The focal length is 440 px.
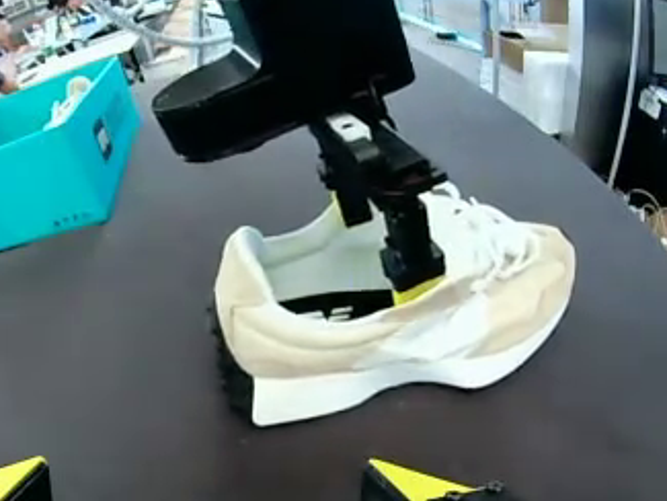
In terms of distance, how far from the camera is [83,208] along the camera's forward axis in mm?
453

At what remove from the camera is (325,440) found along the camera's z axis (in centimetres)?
26.4

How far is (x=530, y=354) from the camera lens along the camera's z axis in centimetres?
28.4

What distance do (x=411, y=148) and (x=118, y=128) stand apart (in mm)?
566

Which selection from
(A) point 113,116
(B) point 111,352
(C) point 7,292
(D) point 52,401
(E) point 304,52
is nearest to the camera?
(E) point 304,52

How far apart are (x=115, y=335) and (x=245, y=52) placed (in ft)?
0.896

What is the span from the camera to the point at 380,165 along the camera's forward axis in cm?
16.2

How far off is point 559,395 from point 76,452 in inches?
14.13

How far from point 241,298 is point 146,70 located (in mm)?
2510

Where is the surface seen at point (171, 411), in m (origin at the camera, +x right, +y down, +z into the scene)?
(-0.112, 0.115, 0.278)

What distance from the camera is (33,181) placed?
410mm

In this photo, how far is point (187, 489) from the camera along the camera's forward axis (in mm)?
233

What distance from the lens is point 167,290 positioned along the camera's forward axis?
0.377m

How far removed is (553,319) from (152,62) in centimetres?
259.9

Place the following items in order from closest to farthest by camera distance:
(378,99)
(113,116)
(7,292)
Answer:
(378,99) → (7,292) → (113,116)

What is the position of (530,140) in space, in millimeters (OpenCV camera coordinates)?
(302, -165, 588)

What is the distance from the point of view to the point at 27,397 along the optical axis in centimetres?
28.0

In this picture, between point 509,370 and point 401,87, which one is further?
point 509,370

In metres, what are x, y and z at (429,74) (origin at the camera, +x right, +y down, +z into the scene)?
(0.210, -0.347, 0.812)

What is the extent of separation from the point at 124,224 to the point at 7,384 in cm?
23.6

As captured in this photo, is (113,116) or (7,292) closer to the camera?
(7,292)

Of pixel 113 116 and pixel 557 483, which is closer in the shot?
pixel 557 483

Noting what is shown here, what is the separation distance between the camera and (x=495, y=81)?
1.511 metres
